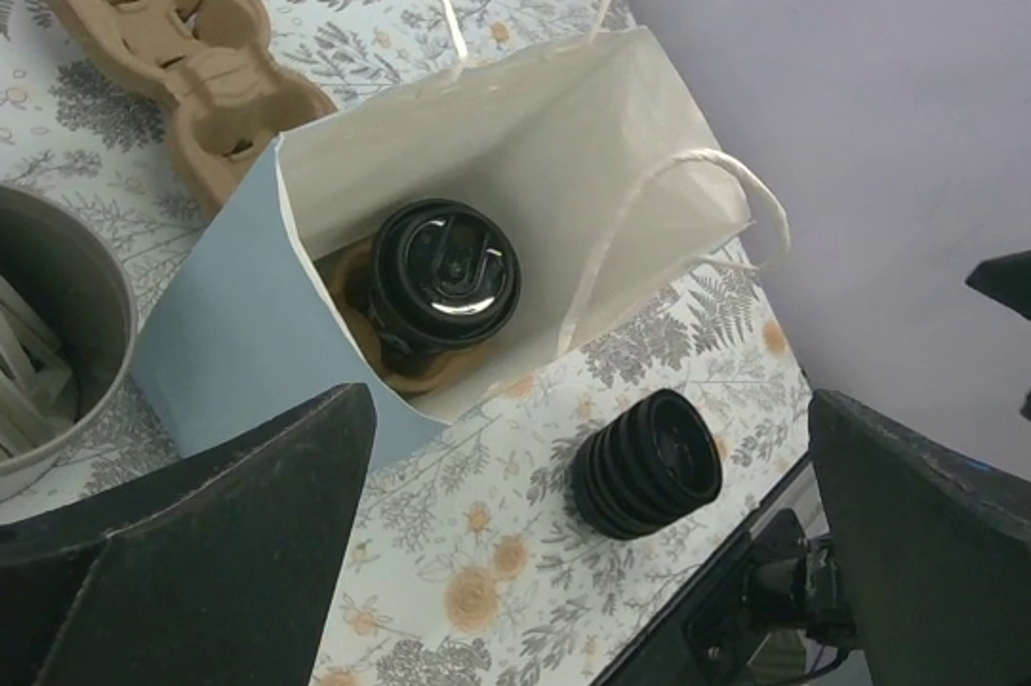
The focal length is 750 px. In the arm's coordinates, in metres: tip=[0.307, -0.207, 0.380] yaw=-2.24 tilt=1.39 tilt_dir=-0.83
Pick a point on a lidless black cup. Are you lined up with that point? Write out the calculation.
Lidless black cup: at (645, 469)
Spot straight below the gripper: (147, 568)
Gap right in the image ≈ 0.273 m
Gap up in the image ≈ 0.083 m
Image right, in the arm's axes = (cos(yaw), sin(yaw)) = (cos(-2.24), sin(-2.24)) = (-0.620, -0.784)
Image up, in the arm's axes = (-sin(yaw), cos(yaw)) = (0.784, -0.620)
Move = gap right × image right + gap up × image up = 0.273 × (-0.620, -0.784) + 0.083 × (0.784, -0.620) = (-0.104, -0.265) m
Target = tip + move = (0.307, -0.207) + (-0.104, -0.265) = (0.203, -0.472) m
Length of the move = √((-0.104)² + (-0.265)²) = 0.285 m
Lined up (within 0.02 m)? 0.285 ≥ 0.02, so no
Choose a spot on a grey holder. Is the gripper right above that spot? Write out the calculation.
Grey holder: at (61, 267)
Spot straight below the gripper: (147, 568)
Gap right in the image ≈ -0.084 m
Gap up in the image ≈ 0.106 m
Image right, in the arm's axes = (cos(yaw), sin(yaw)) = (cos(-2.24), sin(-2.24)) = (-0.620, -0.784)
Image up, in the arm's axes = (-sin(yaw), cos(yaw)) = (0.784, -0.620)
Move = gap right × image right + gap up × image up = -0.084 × (-0.620, -0.784) + 0.106 × (0.784, -0.620) = (0.135, 0.000) m
Target = tip + move = (0.307, -0.207) + (0.135, 0.000) = (0.442, -0.207) m
Length of the move = √(0.135² + 0.000²) = 0.135 m
Lined up (within 0.02 m)? 0.135 ≥ 0.02, so no
